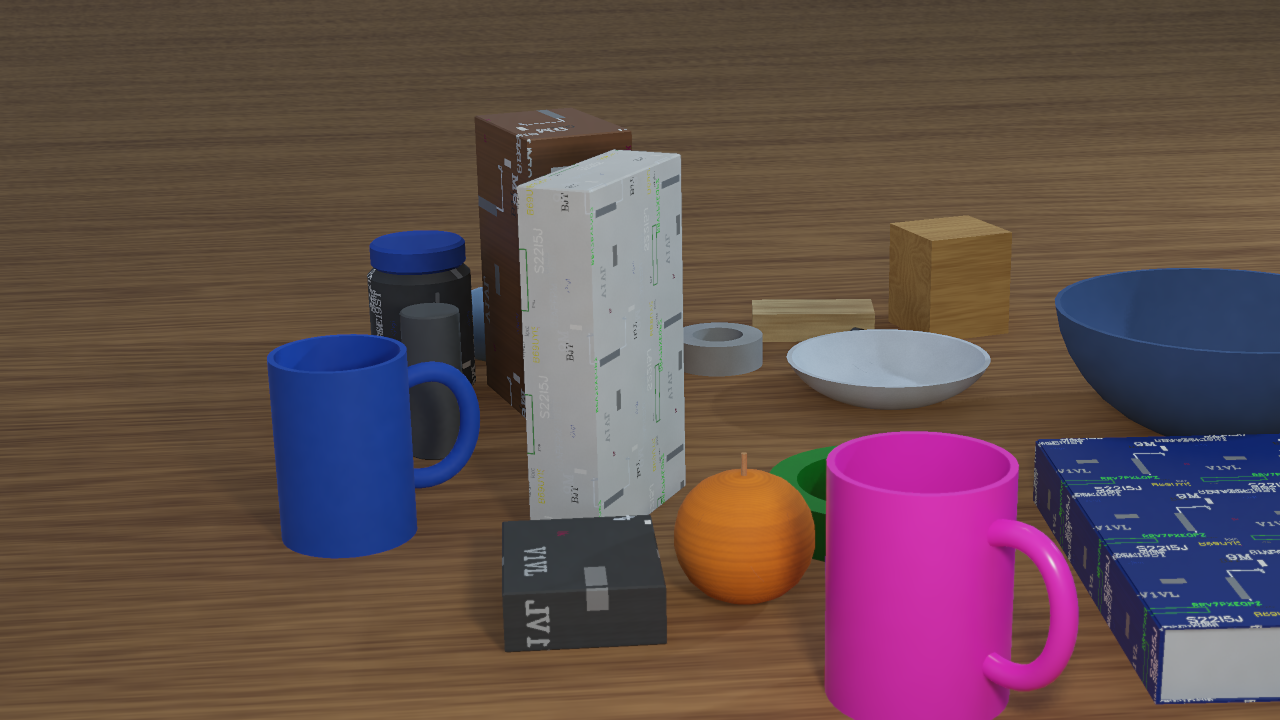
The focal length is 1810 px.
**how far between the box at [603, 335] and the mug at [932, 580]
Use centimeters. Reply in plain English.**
The distance from the box at [603, 335] to the mug at [932, 580] is 22.9 cm.

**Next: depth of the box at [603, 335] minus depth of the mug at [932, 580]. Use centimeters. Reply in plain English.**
With the mug at [932, 580] set to zero depth, the box at [603, 335] sits at 16.9 cm.

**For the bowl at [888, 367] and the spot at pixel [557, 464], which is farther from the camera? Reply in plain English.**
Of the two, the bowl at [888, 367] and the spot at pixel [557, 464], the farther is the bowl at [888, 367].

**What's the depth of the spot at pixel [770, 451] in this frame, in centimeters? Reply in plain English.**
The distance between the lens and the spot at pixel [770, 451] is 99.2 cm.

